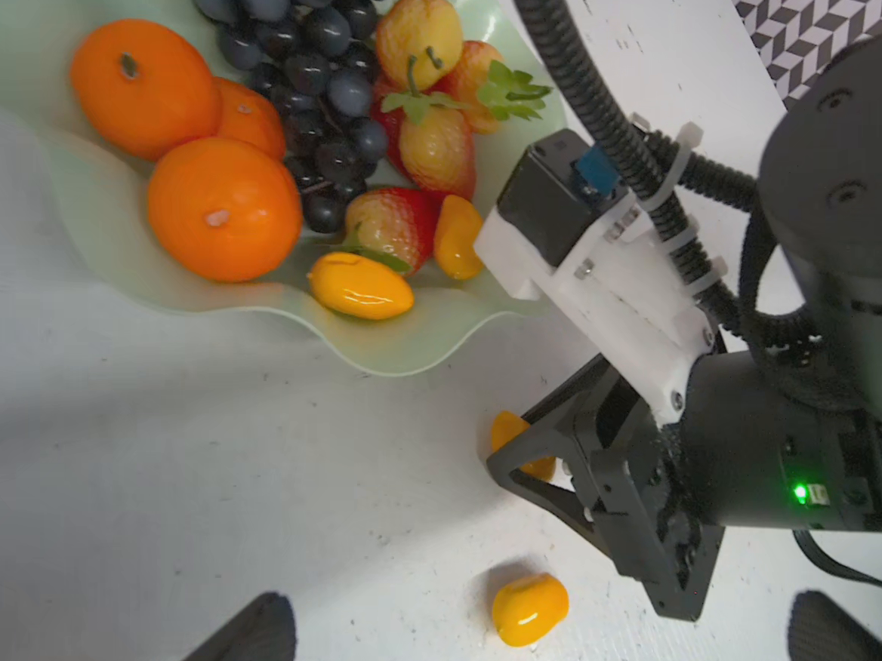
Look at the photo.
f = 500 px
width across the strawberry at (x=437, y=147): 0.035 metres
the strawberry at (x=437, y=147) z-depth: 0.226 metres
